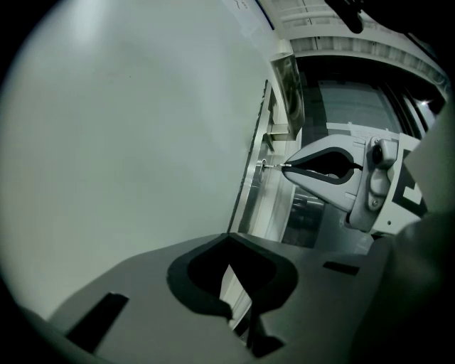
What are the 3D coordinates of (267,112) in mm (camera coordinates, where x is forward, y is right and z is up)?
(159, 68, 117)

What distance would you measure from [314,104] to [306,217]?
71.9cm

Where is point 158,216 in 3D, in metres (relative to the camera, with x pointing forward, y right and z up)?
(0.068, -0.051, -0.026)

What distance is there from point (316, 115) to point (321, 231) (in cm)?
67.2

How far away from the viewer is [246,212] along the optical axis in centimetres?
15.0

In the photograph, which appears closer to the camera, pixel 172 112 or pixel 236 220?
pixel 172 112

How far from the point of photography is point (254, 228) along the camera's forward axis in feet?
0.617

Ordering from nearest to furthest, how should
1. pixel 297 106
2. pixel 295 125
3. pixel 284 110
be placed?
1. pixel 297 106
2. pixel 295 125
3. pixel 284 110

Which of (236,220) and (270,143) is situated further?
(270,143)

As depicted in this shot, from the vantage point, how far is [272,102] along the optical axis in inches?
7.31

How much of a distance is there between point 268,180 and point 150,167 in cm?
19.1

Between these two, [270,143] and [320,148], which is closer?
[320,148]

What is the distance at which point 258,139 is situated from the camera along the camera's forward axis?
0.507 feet

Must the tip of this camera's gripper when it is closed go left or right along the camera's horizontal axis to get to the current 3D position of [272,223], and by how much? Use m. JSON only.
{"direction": "right", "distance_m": 0.080}

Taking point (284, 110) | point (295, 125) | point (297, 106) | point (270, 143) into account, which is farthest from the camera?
point (284, 110)

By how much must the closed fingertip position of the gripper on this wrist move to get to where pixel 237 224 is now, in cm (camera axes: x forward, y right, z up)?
(2.8, 0.5, -0.5)

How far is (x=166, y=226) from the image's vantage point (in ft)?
0.242

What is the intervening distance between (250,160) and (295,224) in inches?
19.30

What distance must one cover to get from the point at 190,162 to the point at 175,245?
7.3cm

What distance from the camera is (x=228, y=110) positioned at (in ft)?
0.348

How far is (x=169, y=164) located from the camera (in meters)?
0.071

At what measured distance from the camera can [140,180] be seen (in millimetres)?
57

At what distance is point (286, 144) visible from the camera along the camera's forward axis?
0.219 meters

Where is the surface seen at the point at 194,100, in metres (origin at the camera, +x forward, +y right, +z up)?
(0.075, -0.027, 0.068)

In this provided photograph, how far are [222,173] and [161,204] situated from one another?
0.220ft

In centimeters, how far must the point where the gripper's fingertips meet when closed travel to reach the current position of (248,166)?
8.9

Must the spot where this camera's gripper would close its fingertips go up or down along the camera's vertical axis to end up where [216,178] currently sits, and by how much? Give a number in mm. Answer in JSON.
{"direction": "up", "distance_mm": 56}
